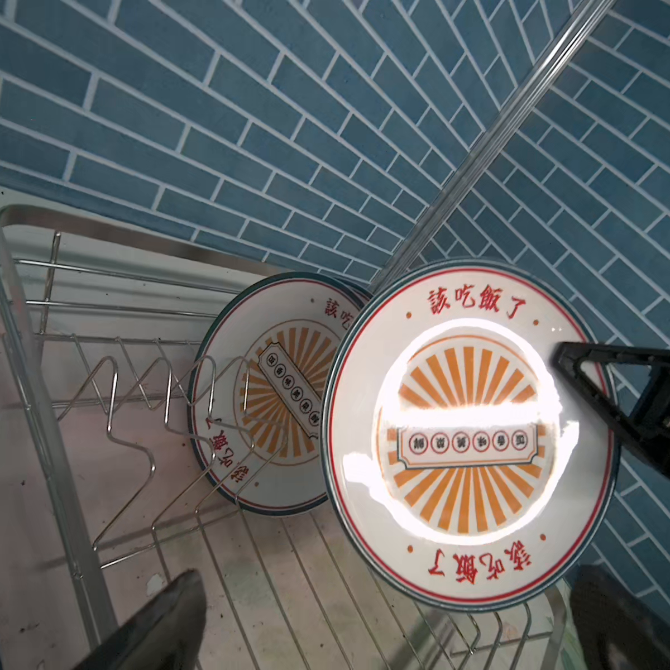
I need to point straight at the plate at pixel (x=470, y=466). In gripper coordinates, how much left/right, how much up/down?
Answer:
51 mm right; 61 mm down
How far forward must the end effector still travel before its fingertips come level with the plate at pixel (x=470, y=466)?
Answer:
Around 111 mm
